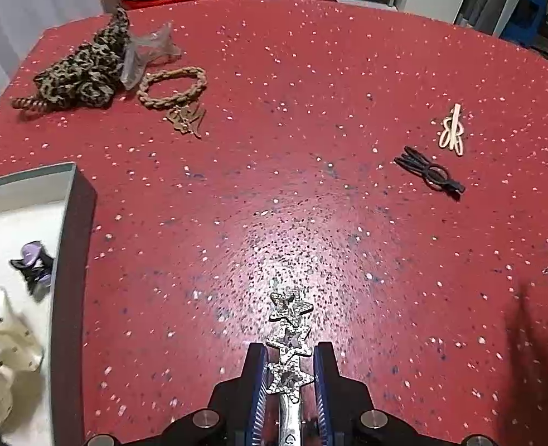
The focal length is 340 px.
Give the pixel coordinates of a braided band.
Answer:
(173,86)

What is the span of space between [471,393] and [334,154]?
0.179 meters

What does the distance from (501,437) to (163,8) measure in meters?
0.518

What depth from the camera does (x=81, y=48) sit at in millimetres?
249

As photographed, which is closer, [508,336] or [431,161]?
[508,336]

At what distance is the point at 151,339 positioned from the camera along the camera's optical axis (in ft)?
0.568

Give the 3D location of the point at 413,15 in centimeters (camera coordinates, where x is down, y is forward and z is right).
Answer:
(-27.0, 35.7, 17.1)

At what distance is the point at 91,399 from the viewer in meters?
0.155

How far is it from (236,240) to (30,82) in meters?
0.320

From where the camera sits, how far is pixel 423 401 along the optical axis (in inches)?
6.23

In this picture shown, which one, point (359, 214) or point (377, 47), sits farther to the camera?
point (377, 47)

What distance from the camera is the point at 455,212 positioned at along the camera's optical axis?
216mm

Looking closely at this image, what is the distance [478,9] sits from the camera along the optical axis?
1.148 metres

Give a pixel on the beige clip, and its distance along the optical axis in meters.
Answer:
[452,134], 0.249 meters

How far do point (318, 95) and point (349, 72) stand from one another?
0.048 metres

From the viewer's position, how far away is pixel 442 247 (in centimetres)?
20.3

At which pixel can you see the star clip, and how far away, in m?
[290,346], 0.119 m

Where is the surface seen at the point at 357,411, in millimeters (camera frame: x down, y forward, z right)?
(47, 75, 21)

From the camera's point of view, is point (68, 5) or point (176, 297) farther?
point (68, 5)

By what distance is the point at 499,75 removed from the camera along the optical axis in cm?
31.0
